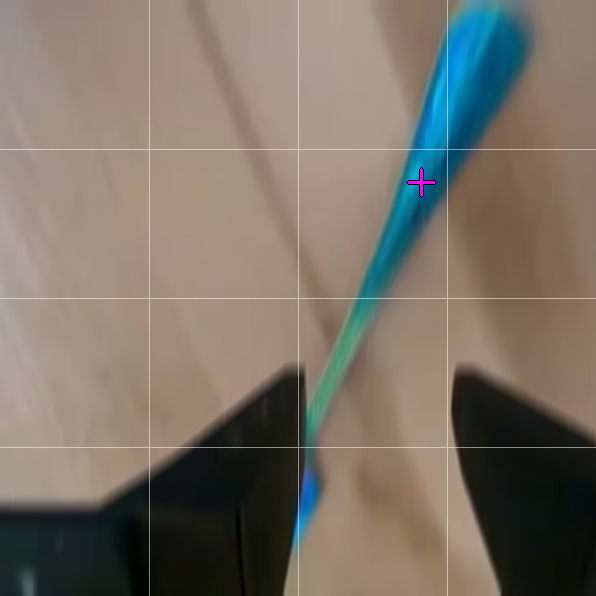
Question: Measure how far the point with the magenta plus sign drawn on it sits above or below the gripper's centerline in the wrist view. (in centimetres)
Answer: up 3.6 cm

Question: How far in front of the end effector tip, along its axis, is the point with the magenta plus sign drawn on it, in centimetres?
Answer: about 5.2 cm

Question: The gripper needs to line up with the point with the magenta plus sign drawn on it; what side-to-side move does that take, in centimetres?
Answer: right 1.3 cm

